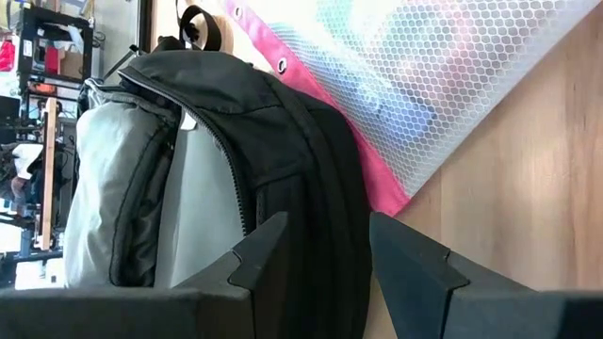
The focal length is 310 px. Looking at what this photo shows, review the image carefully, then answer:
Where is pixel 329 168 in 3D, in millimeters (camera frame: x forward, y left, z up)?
(193, -16, 3)

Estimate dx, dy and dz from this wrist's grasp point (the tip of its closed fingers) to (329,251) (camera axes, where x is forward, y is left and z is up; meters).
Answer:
(0.083, -0.006, -0.031)

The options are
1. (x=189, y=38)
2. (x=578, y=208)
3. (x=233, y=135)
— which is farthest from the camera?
(x=189, y=38)

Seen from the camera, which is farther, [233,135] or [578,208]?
[233,135]

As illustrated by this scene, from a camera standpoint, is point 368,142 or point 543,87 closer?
point 543,87

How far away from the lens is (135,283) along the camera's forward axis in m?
0.337

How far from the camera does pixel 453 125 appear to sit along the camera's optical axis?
0.612 ft

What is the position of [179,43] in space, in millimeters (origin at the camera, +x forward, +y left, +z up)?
(339, 139, 144)

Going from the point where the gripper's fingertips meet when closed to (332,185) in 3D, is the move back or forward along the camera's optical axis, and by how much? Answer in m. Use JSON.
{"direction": "forward", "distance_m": 0.083}

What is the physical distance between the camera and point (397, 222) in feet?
0.311

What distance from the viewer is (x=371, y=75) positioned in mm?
226

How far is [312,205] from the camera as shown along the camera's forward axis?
7.59 inches

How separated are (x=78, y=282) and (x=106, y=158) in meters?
0.154

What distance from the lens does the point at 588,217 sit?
14.5cm

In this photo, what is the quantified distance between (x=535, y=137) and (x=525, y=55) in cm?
4.5

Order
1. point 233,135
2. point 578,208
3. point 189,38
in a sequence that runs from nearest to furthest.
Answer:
point 578,208, point 233,135, point 189,38

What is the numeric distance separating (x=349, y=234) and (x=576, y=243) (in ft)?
0.378

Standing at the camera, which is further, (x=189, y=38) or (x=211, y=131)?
(x=189, y=38)

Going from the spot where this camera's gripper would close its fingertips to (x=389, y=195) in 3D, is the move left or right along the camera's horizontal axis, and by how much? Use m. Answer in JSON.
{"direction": "right", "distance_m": 0.050}

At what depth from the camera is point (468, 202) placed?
0.183 metres

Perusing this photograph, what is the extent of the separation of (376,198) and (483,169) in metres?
0.071

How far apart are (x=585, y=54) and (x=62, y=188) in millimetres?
3596

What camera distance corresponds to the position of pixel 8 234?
9.686 ft

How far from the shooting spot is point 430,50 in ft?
0.642

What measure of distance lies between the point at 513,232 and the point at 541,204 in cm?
2.0

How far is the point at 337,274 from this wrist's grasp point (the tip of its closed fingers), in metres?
0.095

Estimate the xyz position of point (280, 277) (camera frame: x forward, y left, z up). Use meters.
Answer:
(0.089, 0.007, -0.031)
